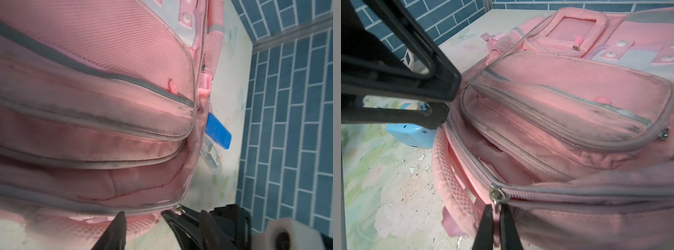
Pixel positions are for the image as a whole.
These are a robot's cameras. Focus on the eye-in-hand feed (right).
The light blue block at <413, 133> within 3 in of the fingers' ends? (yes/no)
no
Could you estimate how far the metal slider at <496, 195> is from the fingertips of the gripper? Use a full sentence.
Right now, the metal slider at <496, 195> is 0.7 in from the gripper tips.
